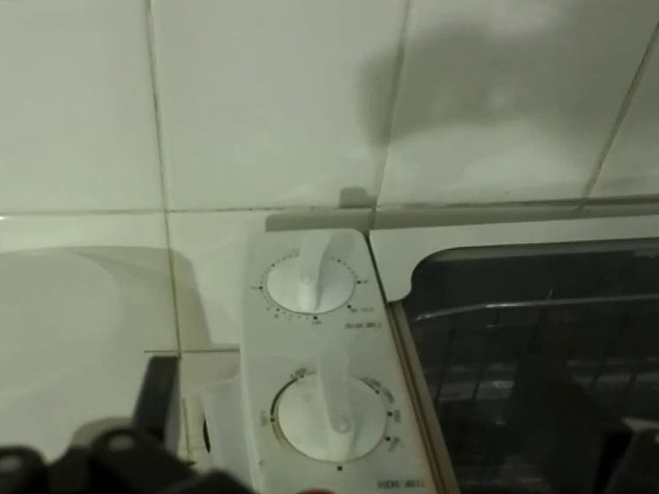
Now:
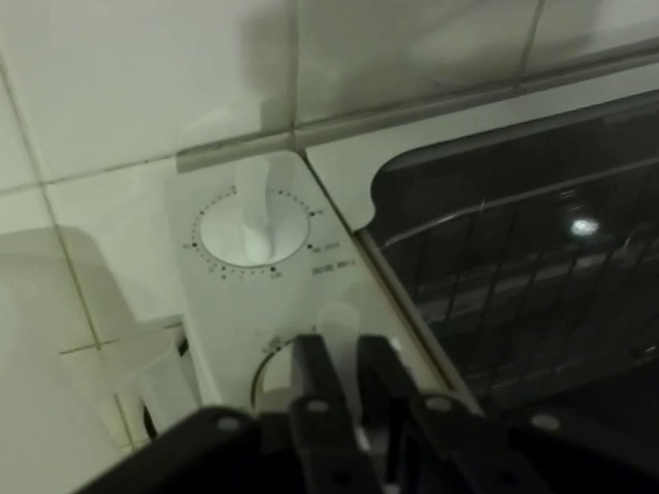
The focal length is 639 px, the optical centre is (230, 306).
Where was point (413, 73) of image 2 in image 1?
[485, 182]
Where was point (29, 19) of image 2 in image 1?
[184, 91]
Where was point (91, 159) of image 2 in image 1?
[206, 201]
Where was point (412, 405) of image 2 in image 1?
on the gripper
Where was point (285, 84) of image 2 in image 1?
[373, 171]
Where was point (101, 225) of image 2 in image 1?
[203, 254]
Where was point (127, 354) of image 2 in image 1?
[201, 367]
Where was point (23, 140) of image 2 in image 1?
[160, 177]
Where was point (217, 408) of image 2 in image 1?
on the gripper
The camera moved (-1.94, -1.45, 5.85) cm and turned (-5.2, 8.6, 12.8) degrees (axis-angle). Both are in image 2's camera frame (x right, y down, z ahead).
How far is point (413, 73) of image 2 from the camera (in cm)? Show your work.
In image 1: (485, 182)
Lens distortion: small
Without the rotation = (485, 182) rotated by (5.2, -8.6, -12.8) degrees = (346, 85)
Shift in x = 346 - 413 = -67 px
Pixels from centre = 346 - 230 = 116 px
Depth = (focal length · move right - pixels from centre · move ahead) / shift = (639 · (-1.94) - 116 · 5.85) / (-67) = (-1239.66 - 678.6) / (-67) = -1918.26 / (-67) = 28.6 cm
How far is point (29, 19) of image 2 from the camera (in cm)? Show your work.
In image 1: (184, 91)
Lens distortion: small
Without the rotation = (184, 91) rotated by (5.2, -8.6, -12.8) degrees = (26, 45)
Shift in y = 45 - 19 = 26 px
Pixels from centre = 45 - 306 = -261 px
Depth = (focal length · move down - pixels from centre · move ahead) / shift = (639 · (-1.45) - (-261) · 5.85) / 26 = (-926.55 - (-1526.85)) / 26 = 600.3 / 26 = 23.1 cm
